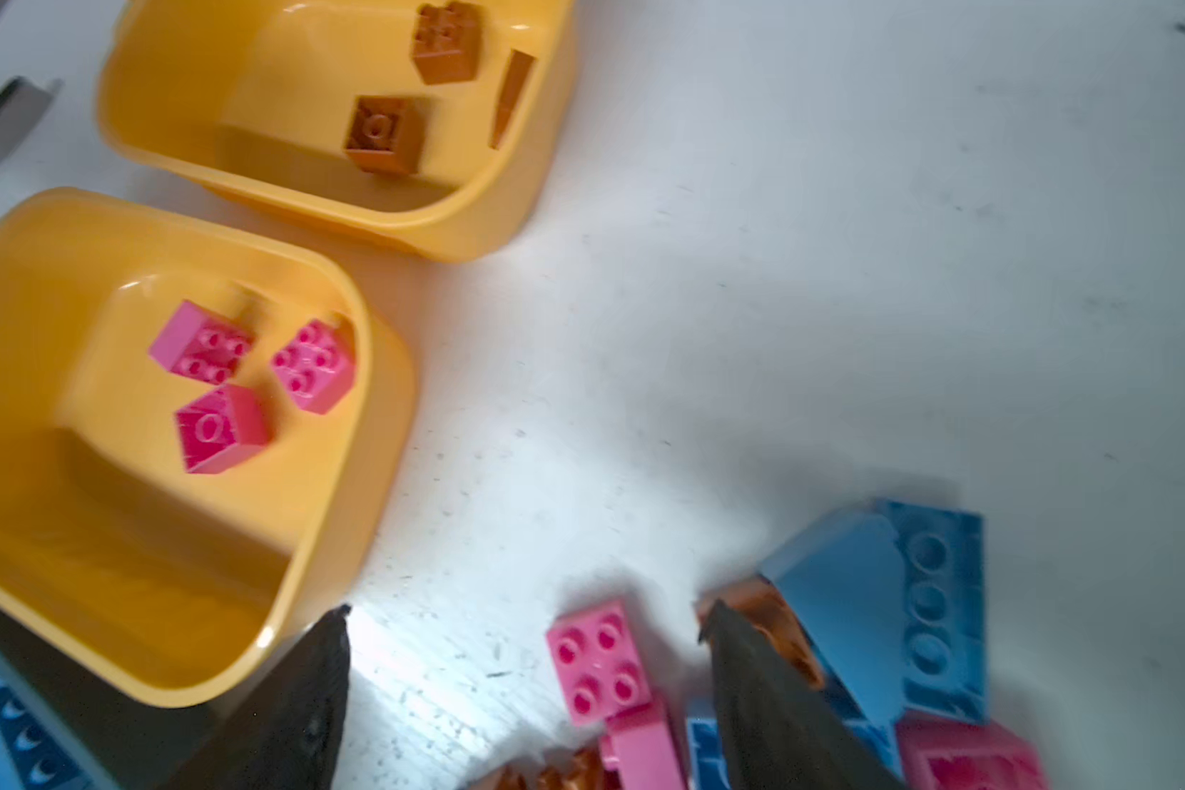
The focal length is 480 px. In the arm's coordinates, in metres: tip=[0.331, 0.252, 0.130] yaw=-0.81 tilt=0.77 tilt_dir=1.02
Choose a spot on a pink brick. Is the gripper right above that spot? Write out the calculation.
Pink brick: pixel (597, 659)
Where the gripper would land: (599, 567)
Offset right in the picture ~ 0.001 m
Offset up in the picture ~ -0.028 m
Picture right, in the arm's axes = (cos(yaw), sin(yaw)) = (cos(-0.81), sin(-0.81)) = (0.689, -0.724)
Picture up, in the arm's axes = (-sin(yaw), cos(yaw)) = (0.724, 0.689)
Move = offset right * picture right + offset up * picture up = 0.001 * (0.689, -0.724) + (-0.028) * (0.724, 0.689) = (-0.020, -0.020) m
Goal = tip + move = (0.331, 0.252) + (-0.020, -0.020) = (0.311, 0.232) m
Distance to move = sqrt((-0.020)**2 + (-0.020)**2) = 0.028 m
Lined up (within 0.02 m)? 0.028 >= 0.02, so no
